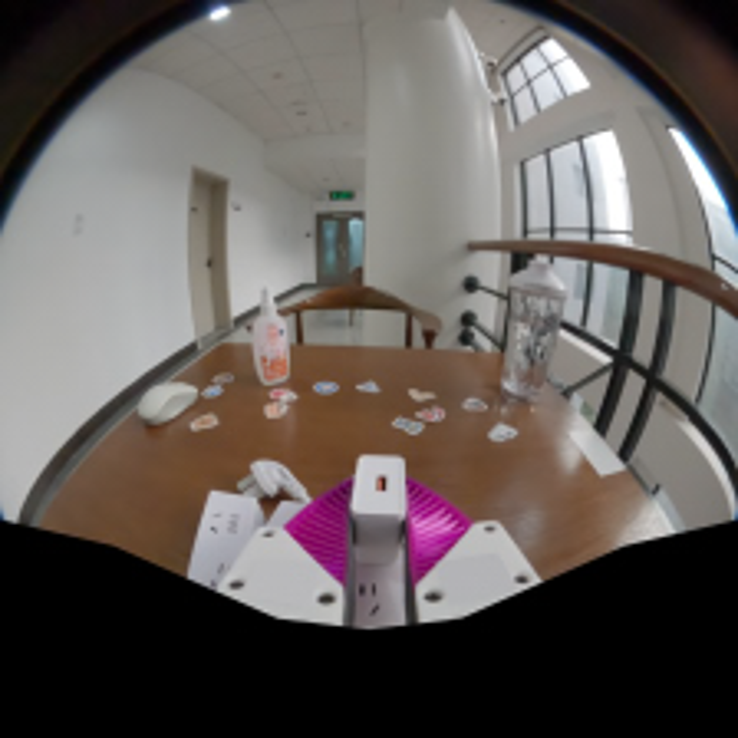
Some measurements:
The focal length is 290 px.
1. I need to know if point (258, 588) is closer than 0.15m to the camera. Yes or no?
yes
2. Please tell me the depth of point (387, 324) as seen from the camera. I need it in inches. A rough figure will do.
It's 66in away.
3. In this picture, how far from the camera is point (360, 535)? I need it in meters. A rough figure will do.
Roughly 0.13m.
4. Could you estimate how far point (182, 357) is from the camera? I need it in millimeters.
It's roughly 2505mm from the lens.
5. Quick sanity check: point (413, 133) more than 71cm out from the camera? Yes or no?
yes
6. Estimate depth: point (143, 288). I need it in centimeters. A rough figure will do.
About 182cm from the camera.
